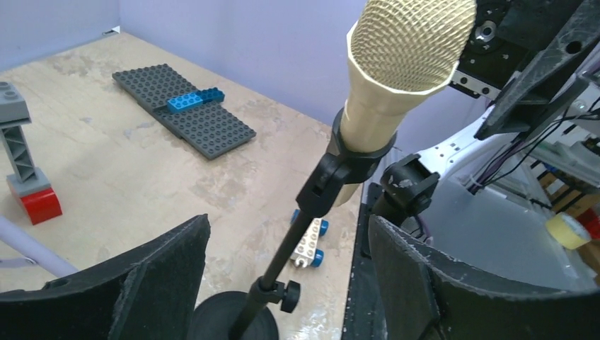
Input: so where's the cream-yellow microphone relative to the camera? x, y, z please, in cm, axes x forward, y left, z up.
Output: [11.0, -3.7, 5.0]
